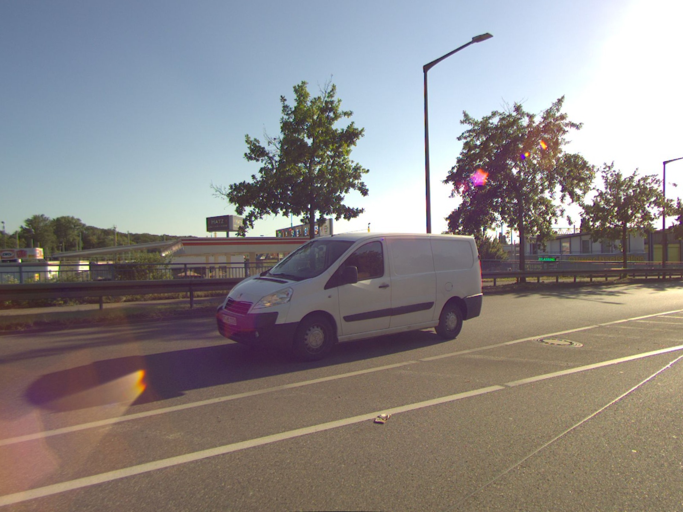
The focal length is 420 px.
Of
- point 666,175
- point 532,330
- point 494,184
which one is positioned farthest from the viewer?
point 666,175

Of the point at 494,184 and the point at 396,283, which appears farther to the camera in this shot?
the point at 494,184

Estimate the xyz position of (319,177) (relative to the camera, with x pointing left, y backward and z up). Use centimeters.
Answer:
(73, -1377, 248)

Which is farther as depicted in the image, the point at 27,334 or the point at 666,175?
the point at 666,175

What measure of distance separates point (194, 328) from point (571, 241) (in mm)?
57380

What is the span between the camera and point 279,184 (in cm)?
1249

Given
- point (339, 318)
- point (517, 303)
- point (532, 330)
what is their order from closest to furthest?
point (339, 318) → point (532, 330) → point (517, 303)

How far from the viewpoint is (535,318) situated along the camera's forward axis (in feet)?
34.5

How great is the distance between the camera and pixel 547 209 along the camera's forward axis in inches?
940

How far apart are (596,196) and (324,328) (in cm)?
3059

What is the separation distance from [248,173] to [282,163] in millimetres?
1031

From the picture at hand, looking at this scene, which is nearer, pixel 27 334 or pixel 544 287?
pixel 27 334

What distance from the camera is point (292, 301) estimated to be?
6.61 metres

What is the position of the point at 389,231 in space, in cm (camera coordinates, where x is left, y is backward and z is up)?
(-92, -801, 45)

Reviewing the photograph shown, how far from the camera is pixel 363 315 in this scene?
6614mm

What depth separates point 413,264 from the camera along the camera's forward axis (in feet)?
24.2

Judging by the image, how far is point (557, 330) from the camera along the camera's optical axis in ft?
28.4

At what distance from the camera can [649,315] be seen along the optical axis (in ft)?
36.8

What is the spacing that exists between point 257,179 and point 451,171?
41.5 feet

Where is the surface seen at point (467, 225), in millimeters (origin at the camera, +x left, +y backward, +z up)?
(-6301, -21086, 1490)

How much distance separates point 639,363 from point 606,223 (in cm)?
2600

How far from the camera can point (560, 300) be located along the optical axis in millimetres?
14512

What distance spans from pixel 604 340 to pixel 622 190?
26266 mm
